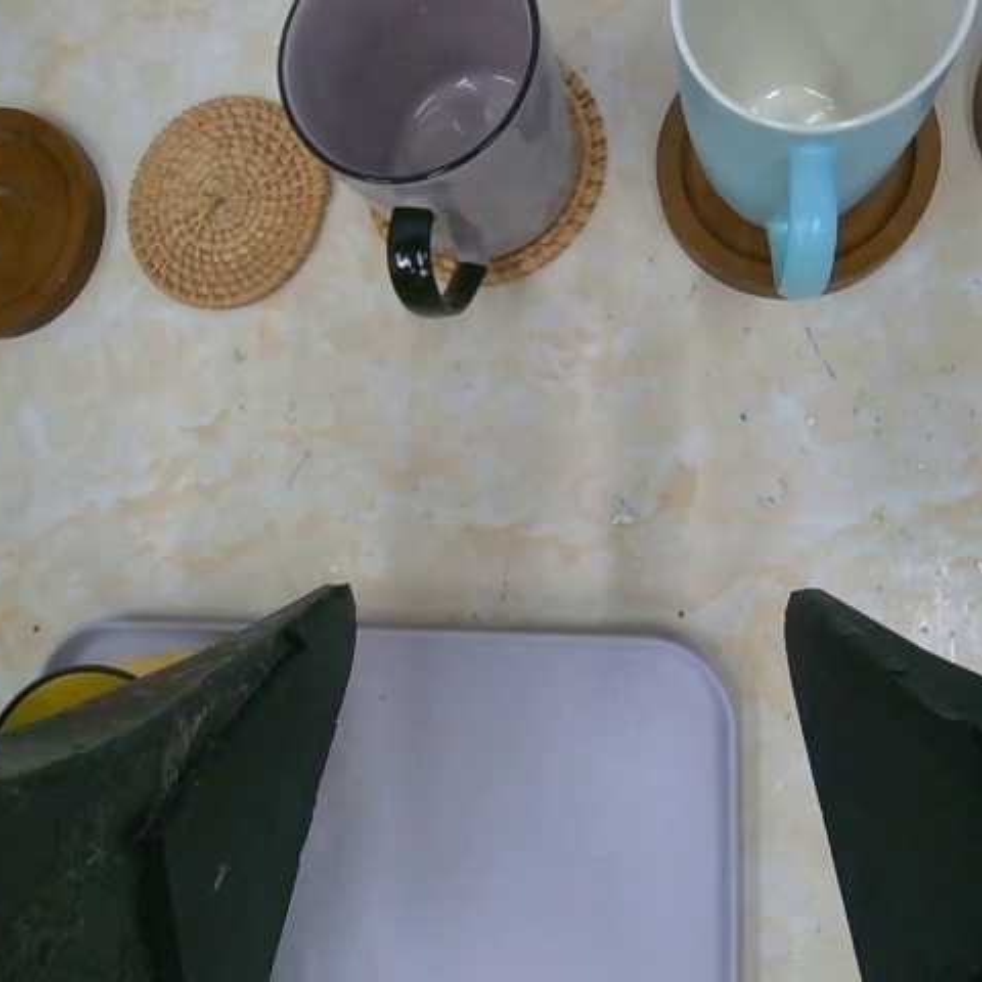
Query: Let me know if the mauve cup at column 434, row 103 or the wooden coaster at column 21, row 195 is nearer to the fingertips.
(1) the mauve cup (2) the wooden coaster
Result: 1
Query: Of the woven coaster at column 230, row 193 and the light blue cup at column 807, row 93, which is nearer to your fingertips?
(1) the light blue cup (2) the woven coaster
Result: 1
